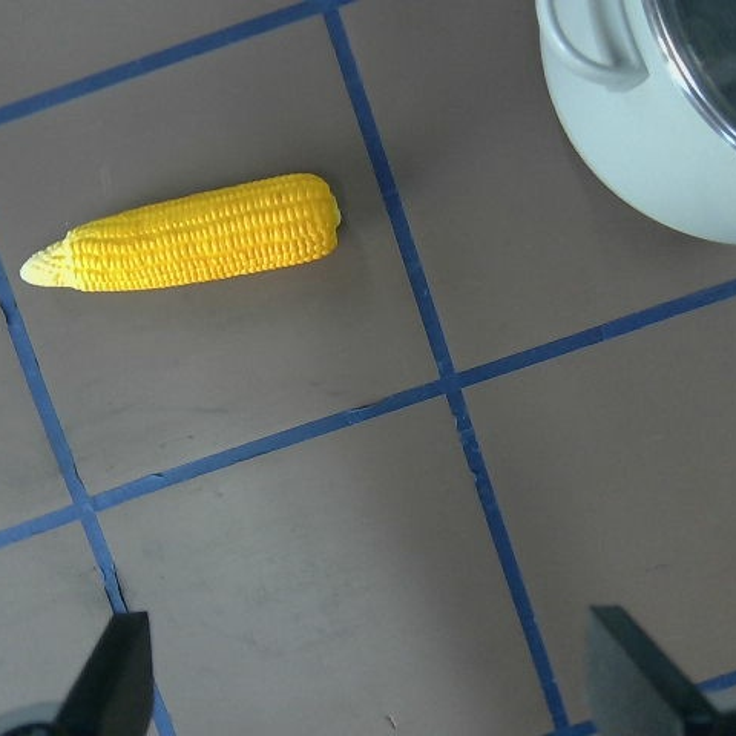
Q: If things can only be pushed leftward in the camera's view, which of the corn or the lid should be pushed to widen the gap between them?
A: The corn.
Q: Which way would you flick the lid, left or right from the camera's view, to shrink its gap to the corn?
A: Left.
